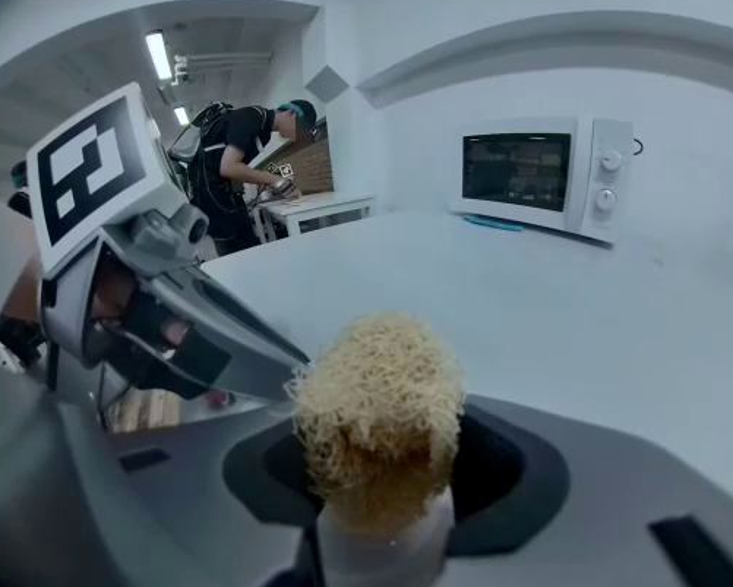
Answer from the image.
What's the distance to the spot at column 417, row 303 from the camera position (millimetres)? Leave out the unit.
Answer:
228
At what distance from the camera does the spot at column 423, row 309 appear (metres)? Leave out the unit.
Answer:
0.218
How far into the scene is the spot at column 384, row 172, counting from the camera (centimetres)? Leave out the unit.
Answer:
140.7
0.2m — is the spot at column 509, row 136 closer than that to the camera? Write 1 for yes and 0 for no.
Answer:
0
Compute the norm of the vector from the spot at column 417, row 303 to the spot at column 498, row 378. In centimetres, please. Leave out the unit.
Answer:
11.3
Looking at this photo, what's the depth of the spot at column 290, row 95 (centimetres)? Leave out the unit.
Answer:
192.8
